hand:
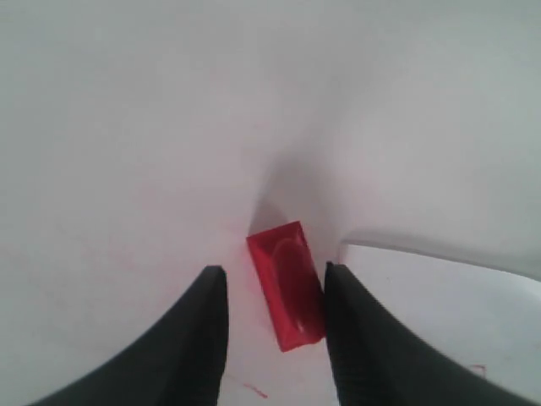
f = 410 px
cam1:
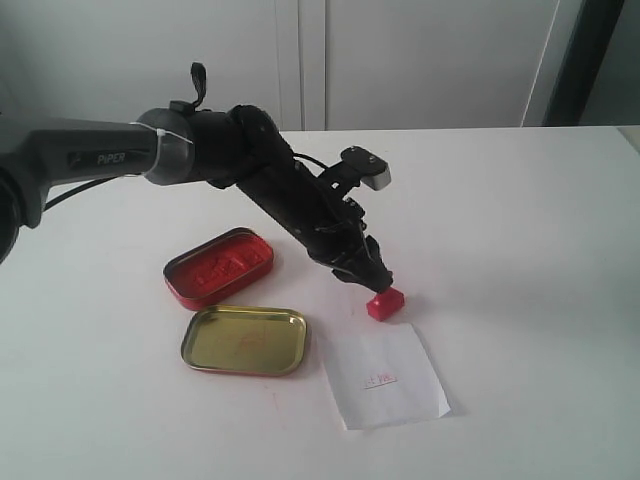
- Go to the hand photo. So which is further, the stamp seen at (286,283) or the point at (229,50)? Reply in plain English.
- Measured from the camera, the farther of the stamp seen at (286,283) and the point at (229,50) is the point at (229,50).
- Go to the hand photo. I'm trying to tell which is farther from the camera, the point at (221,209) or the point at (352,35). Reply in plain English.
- As for the point at (221,209) and the point at (352,35), the farther away is the point at (352,35).
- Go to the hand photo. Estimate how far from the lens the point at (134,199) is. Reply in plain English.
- Looking through the camera, the point at (134,199) is about 16.4 centimeters away.
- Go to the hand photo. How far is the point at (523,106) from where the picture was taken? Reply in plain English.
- The camera sees the point at (523,106) at a depth of 22.7 centimeters.
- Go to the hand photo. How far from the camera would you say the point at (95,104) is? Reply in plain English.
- Along the camera's viewing axis, the point at (95,104) is 17.1 centimeters out.
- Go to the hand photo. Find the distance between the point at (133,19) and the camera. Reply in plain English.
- The range from the camera to the point at (133,19) is 18.5 centimeters.
